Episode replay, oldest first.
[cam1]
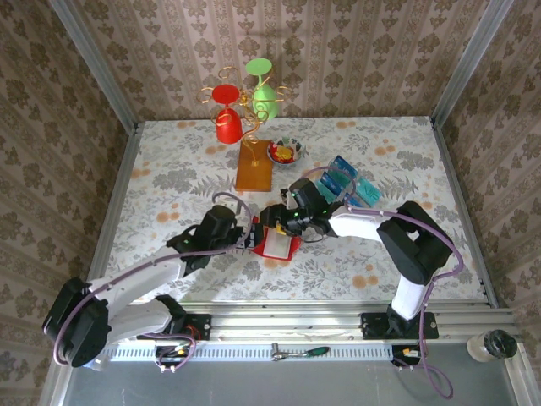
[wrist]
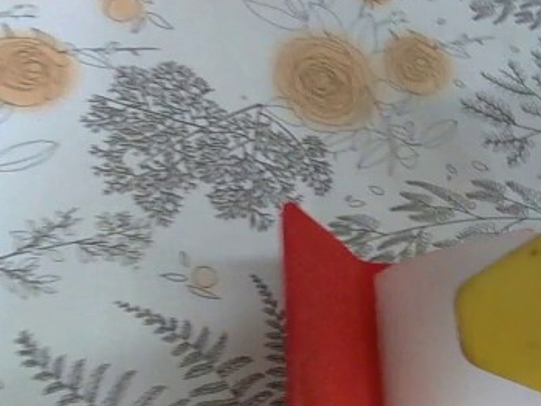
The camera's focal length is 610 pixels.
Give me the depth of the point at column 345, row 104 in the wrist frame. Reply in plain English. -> Its depth is about 23.2 centimeters.
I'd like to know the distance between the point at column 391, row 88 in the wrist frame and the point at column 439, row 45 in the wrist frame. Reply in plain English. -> Just about 3.4 centimeters.
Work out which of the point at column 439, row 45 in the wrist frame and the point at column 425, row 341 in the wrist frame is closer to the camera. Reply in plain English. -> The nearer one is the point at column 425, row 341 in the wrist frame.
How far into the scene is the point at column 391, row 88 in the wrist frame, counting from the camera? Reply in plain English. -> It's 24.1 centimeters away.
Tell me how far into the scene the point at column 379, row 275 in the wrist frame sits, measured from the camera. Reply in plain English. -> Depth: 20.1 centimeters.
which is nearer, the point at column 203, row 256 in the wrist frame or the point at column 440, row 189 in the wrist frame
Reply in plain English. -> The point at column 203, row 256 in the wrist frame is the nearer one.
